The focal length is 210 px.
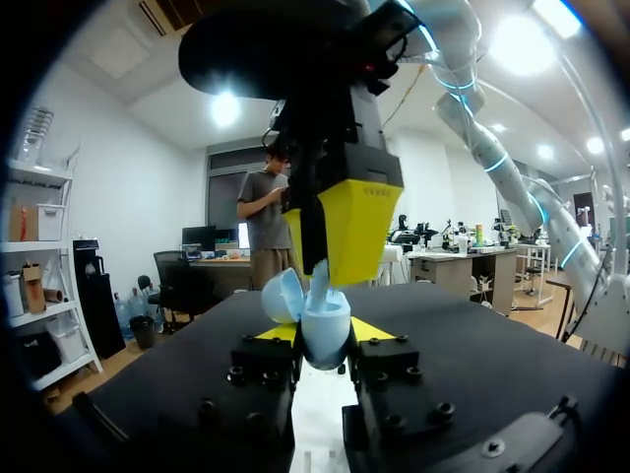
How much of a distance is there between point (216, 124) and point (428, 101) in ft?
8.92

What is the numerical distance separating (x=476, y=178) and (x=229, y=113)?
390.3cm

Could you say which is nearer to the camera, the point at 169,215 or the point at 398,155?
the point at 169,215

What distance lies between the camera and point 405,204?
2.69 m

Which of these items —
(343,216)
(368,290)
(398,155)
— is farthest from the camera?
(398,155)

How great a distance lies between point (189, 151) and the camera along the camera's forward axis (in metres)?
2.60

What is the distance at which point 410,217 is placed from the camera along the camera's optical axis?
2683mm

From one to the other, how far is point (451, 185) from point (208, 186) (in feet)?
12.53

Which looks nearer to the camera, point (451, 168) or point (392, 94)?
point (392, 94)

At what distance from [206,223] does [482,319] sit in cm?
336.9

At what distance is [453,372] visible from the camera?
0.18m

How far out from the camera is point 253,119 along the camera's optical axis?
2241mm

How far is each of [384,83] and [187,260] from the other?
218.5cm

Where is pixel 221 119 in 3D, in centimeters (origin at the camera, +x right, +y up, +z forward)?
(-130.2, 154.2, 207.3)

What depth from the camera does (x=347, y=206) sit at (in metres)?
0.06

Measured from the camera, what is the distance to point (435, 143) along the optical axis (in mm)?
2660

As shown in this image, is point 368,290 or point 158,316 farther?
point 158,316

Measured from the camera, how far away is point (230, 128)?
2329mm

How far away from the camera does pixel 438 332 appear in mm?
300

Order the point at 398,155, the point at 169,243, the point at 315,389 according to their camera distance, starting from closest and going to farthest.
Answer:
the point at 315,389
the point at 169,243
the point at 398,155

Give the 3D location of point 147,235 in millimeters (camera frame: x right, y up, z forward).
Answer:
(-2090, 70, 1781)

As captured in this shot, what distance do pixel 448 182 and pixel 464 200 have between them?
43.5 cm

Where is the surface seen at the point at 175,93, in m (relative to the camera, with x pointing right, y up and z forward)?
(-1.546, 1.537, 1.306)
